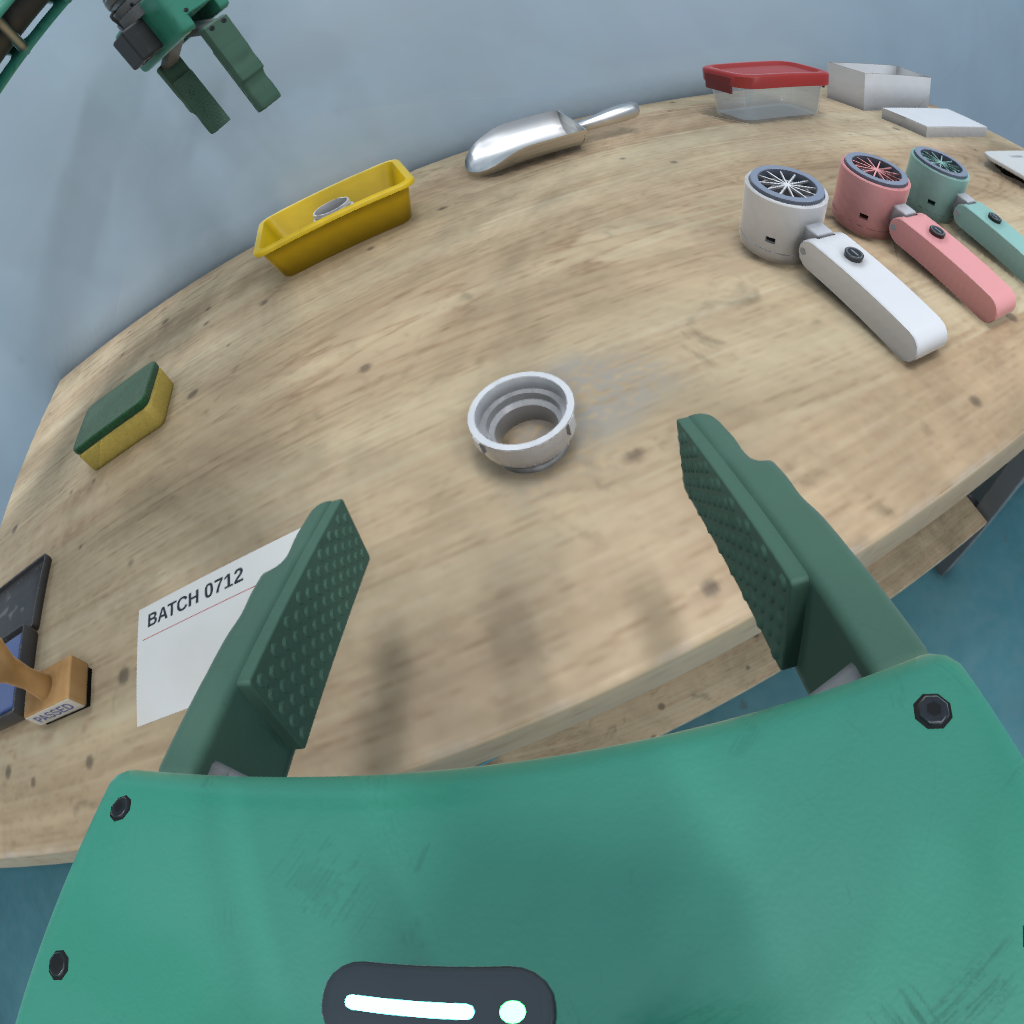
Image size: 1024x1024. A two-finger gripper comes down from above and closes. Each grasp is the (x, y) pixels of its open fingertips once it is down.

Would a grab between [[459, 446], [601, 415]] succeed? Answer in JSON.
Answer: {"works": true}

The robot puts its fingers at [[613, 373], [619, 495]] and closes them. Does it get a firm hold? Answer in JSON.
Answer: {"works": false, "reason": "misses"}

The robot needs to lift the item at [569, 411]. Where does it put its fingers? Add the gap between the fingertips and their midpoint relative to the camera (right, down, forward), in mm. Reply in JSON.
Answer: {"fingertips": [[458, 458], [600, 414]], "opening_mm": 72, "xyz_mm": [8, -37, 252]}

